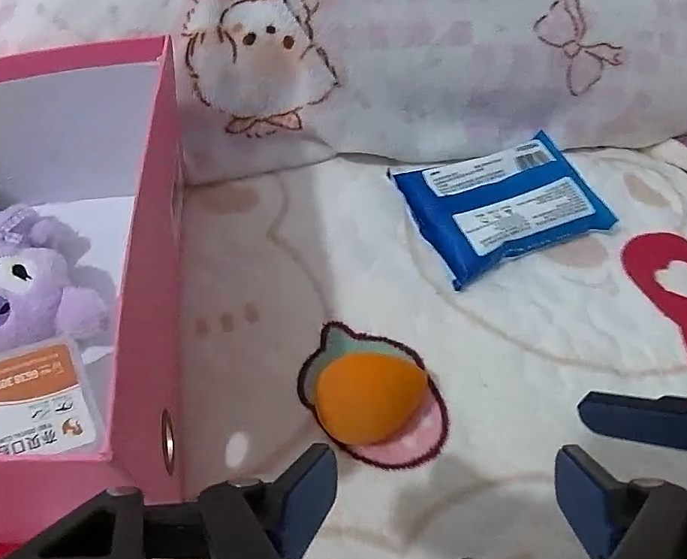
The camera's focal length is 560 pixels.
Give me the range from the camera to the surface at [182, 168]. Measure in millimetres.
302 mm
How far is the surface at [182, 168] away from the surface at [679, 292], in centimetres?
31.5 cm
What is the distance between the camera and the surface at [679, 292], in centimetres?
31.6 cm
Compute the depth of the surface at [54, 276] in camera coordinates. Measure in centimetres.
25.1 cm
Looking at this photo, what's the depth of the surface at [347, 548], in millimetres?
217 mm
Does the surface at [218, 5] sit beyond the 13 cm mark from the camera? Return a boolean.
True
